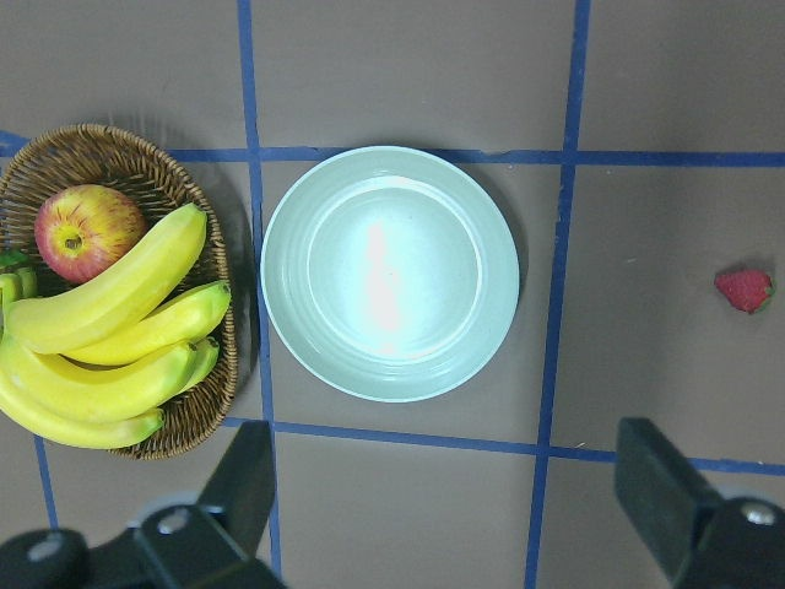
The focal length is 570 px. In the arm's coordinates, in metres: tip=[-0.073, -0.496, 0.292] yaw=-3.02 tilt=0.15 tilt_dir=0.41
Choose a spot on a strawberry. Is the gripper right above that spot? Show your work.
Strawberry: pixel (748, 288)
Going straight down, the gripper lands at: (479, 252)
Error right in the picture ≈ 0.183 m
Error up in the picture ≈ -0.021 m
Picture right, in the arm's axes = (cos(yaw), sin(yaw)) = (cos(-3.02), sin(-3.02)) = (-0.993, -0.121)
Picture up, in the arm's axes = (-sin(yaw), cos(yaw)) = (0.121, -0.993)
Move = error right × picture right + error up × picture up = 0.183 × (-0.993, -0.121) + (-0.021) × (0.121, -0.993) = (-0.184, -0.001) m
Target = tip + move = (-0.073, -0.496) + (-0.184, -0.001) = (-0.257, -0.497) m
Distance to move = √((-0.184)² + (-0.001)²) = 0.184 m
Lined up (within 0.02 m)? 0.184 ≥ 0.02, so no
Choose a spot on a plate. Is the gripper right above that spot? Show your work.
Plate: pixel (390, 279)
Going straight down, the gripper lands at: (479, 252)
Error right in the picture ≈ -0.069 m
Error up in the picture ≈ -0.024 m
Picture right, in the arm's axes = (cos(yaw), sin(yaw)) = (cos(-3.02), sin(-3.02)) = (-0.993, -0.121)
Picture up, in the arm's axes = (-sin(yaw), cos(yaw)) = (0.121, -0.993)
Move = error right × picture right + error up × picture up = -0.069 × (-0.993, -0.121) + (-0.024) × (0.121, -0.993) = (0.066, 0.032) m
Target = tip + move = (-0.073, -0.496) + (0.066, 0.032) = (-0.007, -0.464) m
Distance to move = √(0.066² + 0.032²) = 0.073 m
Lined up (within 0.02 m)? 0.073 ≥ 0.02, so no
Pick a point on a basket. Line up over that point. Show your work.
Basket: pixel (77, 153)
Going straight down, the gripper lands at: (479, 252)
Error right in the picture ≈ -0.311 m
Error up in the picture ≈ 0.076 m
Picture right, in the arm's axes = (cos(yaw), sin(yaw)) = (cos(-3.02), sin(-3.02)) = (-0.993, -0.121)
Picture up, in the arm's axes = (-sin(yaw), cos(yaw)) = (0.121, -0.993)
Move = error right × picture right + error up × picture up = -0.311 × (-0.993, -0.121) + 0.076 × (0.121, -0.993) = (0.318, -0.038) m
Target = tip + move = (-0.073, -0.496) + (0.318, -0.038) = (0.245, -0.534) m
Distance to move = √(0.318² + (-0.038)²) = 0.320 m
Already lined up (within 0.02 m)? 0.320 ≥ 0.02, so no
